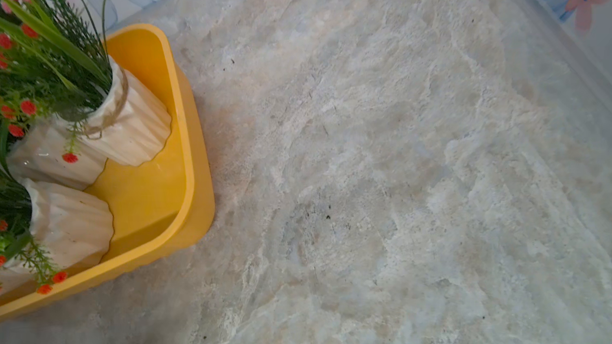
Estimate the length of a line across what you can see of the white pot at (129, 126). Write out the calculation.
Actual span ≈ 8.8 cm
Edges: (104, 154), (145, 87)
Apparent span = √((145 - 104)² + (154 - 87)²) = 79 px
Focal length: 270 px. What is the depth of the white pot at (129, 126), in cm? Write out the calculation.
Distance = focal length × actual span / apparent span = 270 × 8.8 / 79 = 30.1 cm
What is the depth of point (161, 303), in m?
0.318
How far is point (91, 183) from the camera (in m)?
0.369
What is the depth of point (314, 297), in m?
0.285
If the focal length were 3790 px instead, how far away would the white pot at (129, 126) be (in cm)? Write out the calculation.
Distance = focal length × actual span / apparent span = 3790 × 8.8 / 79 = 422.2 cm
